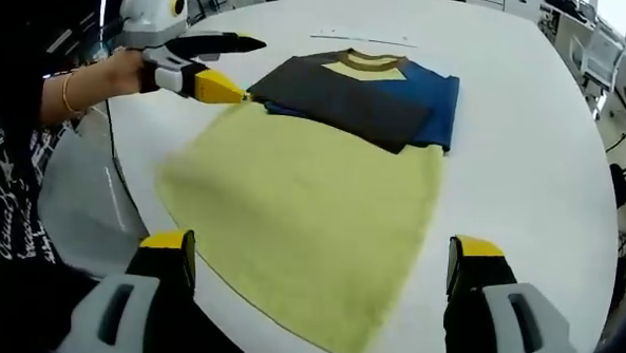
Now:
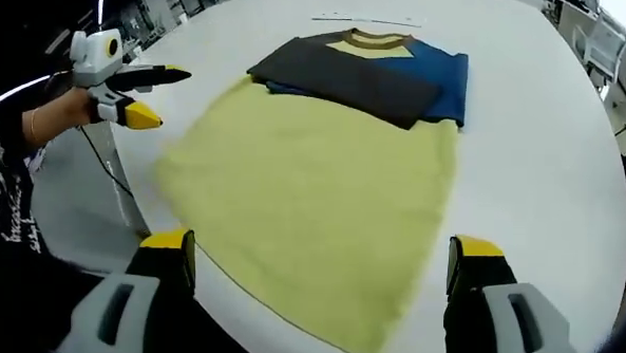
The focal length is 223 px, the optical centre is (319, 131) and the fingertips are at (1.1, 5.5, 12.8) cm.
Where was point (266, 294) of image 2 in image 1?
[259, 297]
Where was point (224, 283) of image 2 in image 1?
[220, 286]
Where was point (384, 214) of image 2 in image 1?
[371, 232]
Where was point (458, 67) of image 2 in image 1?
[449, 90]
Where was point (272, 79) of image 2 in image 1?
[271, 100]
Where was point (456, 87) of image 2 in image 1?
[446, 110]
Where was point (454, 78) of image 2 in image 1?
[444, 102]
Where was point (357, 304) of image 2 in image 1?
[342, 312]
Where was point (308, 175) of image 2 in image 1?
[303, 194]
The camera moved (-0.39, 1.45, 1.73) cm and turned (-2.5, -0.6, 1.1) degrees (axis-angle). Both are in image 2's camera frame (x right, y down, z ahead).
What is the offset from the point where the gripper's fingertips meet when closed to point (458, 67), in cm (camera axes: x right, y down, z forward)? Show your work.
Same point in image 1: (449, 90)
Lens distortion: too large to triangulate
Depth by eye ≈ 25.8 cm
Right of the camera ≈ 19.5 cm
Down from the camera ≈ -9.0 cm
Offset = (right, down, depth) − fingertips = (19.5, -9.0, 25.8) − (1.1, 5.5, 12.8) = (18.4, -14.5, 13.0) cm
Between the fingers? no
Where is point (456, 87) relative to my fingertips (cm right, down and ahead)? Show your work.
Same point in image 1: (446, 110)
Lens distortion: too large to triangulate
Depth by eye ≈ 23.4 cm
Right of the camera ≈ 16.9 cm
Down from the camera ≈ -5.5 cm
Offset = (right, down, depth) − fingertips = (16.9, -5.5, 23.4) − (1.1, 5.5, 12.8) = (15.8, -11.0, 10.6) cm
Between the fingers? no
